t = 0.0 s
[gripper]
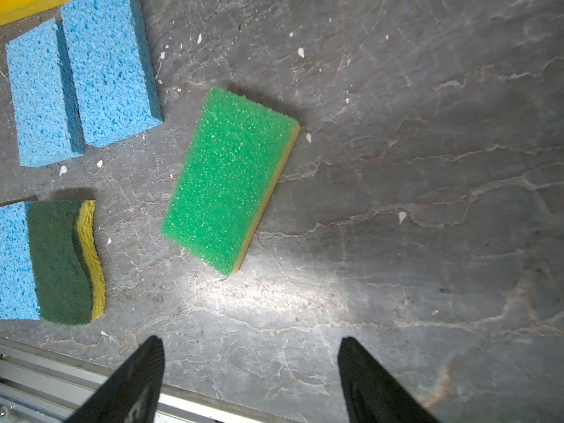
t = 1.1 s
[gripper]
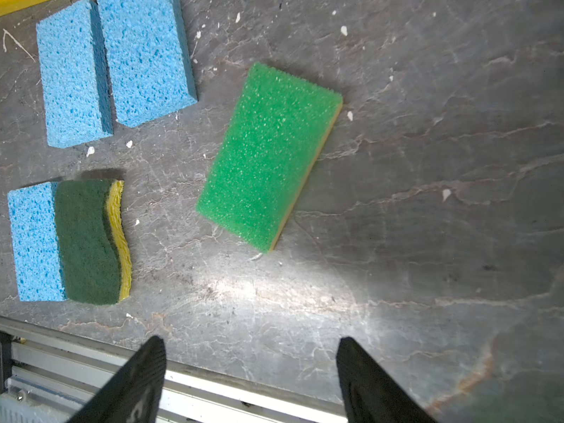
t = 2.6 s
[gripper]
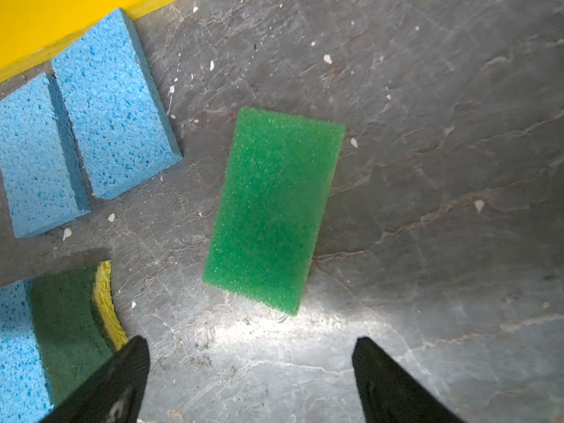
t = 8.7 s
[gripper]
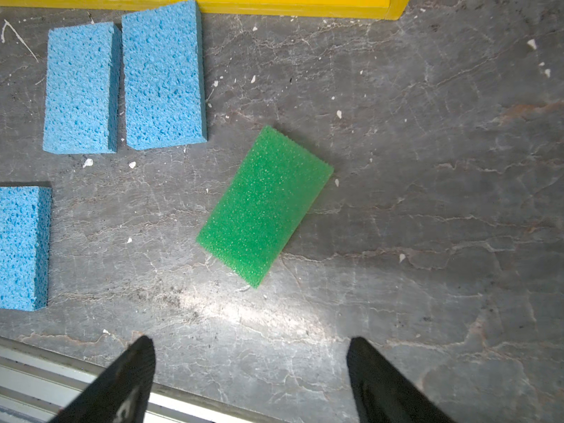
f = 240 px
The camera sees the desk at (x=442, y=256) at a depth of 21.3 centimeters.
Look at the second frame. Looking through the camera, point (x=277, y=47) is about 18.5 centimeters away.
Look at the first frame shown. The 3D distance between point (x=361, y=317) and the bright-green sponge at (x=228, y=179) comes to 13.1 centimeters.
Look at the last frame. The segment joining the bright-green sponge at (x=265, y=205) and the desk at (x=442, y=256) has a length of 15.0 centimeters.
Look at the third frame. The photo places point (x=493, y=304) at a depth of 15.6 centimeters.
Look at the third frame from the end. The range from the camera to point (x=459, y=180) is 16.9 centimeters.
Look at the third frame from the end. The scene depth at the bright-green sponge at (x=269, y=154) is 17.0 centimeters.
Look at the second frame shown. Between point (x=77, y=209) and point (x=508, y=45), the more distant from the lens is point (x=77, y=209).
